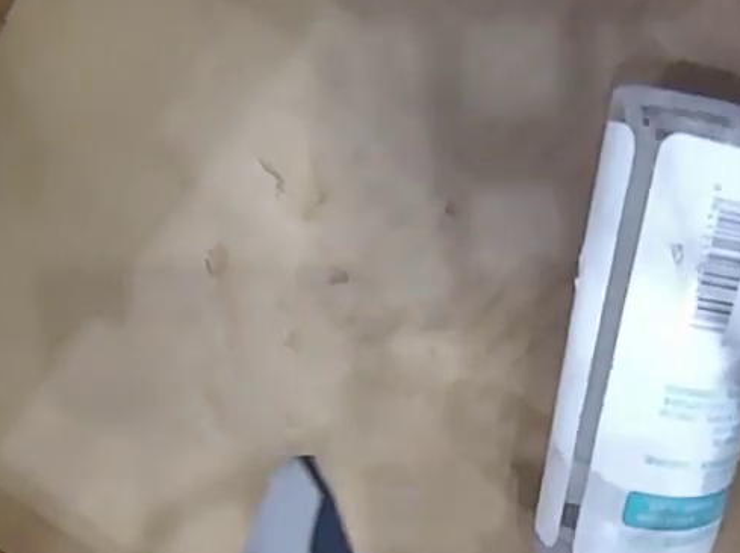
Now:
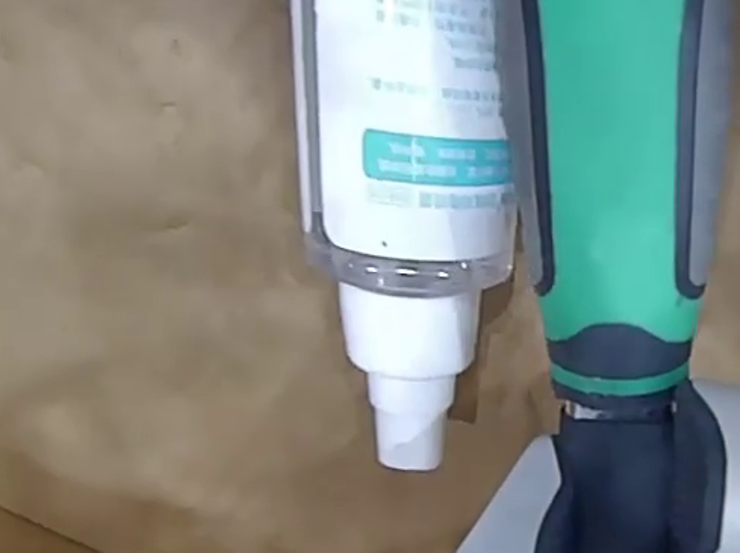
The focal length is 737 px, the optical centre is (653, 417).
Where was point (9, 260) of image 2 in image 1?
[259, 497]
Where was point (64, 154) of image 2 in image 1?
[323, 424]
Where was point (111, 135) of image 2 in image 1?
[365, 413]
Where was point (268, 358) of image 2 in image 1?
out of view
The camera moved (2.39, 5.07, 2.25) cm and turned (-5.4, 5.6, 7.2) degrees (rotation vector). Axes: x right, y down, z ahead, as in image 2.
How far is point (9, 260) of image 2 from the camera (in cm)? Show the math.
Same point in image 1: (259, 497)
Lens distortion: too large to triangulate
Estimated depth: about 15.0 cm
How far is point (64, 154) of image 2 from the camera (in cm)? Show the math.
Same point in image 1: (323, 424)
Lens distortion: too large to triangulate
Estimated depth: about 14.2 cm
